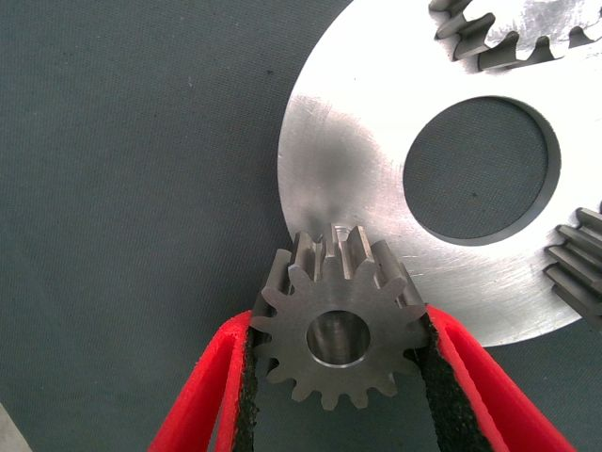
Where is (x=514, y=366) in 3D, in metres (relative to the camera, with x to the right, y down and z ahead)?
(0.091, 0.057, 0.154)

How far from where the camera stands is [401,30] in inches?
4.38

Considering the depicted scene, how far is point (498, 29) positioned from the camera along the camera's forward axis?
85mm

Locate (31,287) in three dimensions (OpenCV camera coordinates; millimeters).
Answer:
(-132, 27, 174)

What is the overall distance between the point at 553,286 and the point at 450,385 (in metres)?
0.09

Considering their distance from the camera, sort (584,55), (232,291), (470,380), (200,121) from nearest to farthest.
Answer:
(470,380) → (584,55) → (200,121) → (232,291)

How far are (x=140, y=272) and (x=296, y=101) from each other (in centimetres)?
10.3

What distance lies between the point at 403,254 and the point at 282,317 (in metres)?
0.07

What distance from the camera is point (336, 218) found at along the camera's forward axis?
13.4 centimetres

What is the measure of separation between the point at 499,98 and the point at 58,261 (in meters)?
0.20

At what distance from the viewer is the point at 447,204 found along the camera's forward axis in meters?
0.14

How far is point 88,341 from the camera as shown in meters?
0.18

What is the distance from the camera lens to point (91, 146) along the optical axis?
0.15m

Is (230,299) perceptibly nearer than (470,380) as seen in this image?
No

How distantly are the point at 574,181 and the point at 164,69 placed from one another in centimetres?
15.0

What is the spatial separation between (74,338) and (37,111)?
0.11 meters

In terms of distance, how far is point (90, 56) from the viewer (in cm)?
13.5

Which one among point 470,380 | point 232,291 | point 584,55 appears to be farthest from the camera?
point 232,291

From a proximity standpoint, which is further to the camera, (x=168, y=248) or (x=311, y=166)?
(x=168, y=248)

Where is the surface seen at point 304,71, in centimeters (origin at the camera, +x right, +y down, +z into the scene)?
(0.0, -5.3, 11.8)

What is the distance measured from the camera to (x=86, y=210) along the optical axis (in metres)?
0.16

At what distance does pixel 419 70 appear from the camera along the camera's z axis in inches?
4.52

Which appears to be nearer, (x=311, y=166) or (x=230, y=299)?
(x=311, y=166)
